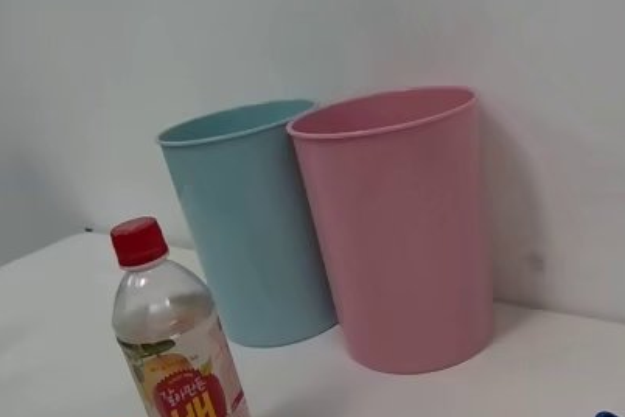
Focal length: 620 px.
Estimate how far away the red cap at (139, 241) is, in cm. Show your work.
True size ≈ 2.9 cm
Edges: (116, 249), (162, 234)
Apparent size = √((162 − 116)² + (249 − 234)²) = 48 px
Distance = focal length × true size / apparent size = 620 × 2.9 / 48 = 37.5 cm
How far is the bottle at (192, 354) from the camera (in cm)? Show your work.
True size ≈ 6.5 cm
Edges: (134, 375), (228, 343)
Apparent size = √((228 − 134)² + (375 − 343)²) = 99 px
Distance = focal length × true size / apparent size = 620 × 6.5 / 99 = 40.7 cm
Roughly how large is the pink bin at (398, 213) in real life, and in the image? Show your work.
True size ≈ 26.4 cm
Edges: (377, 94), (445, 366)
Apparent size = √((445 − 377)² + (366 − 94)²) = 280 px
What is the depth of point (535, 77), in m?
0.512
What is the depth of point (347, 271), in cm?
52.1
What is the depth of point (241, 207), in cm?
55.9
